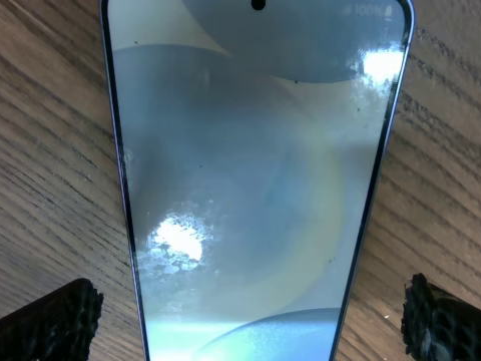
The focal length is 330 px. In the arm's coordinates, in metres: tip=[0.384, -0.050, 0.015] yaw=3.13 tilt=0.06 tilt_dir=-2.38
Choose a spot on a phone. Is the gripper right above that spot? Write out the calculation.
Phone: at (255, 83)
Spot straight below the gripper: (249, 247)
Gap right in the image ≈ 0.002 m
Gap up in the image ≈ 0.057 m
Image right, in the arm's axes = (cos(yaw), sin(yaw)) = (cos(3.13), sin(3.13)) = (-1.000, 0.012)
Image up, in the arm's axes = (-sin(yaw), cos(yaw)) = (-0.012, -1.000)
Move = gap right · image right + gap up · image up = 0.002 · (-1.000, 0.012) + 0.057 · (-0.012, -1.000) = (-0.003, -0.057) m
Goal = tip + move = (0.384, -0.050) + (-0.003, -0.057) = (0.381, -0.107) m
Distance to move = √((-0.003)² + (-0.057)²) = 0.057 m
Lined up (within 0.02 m)? 0.057 ≥ 0.02, so no
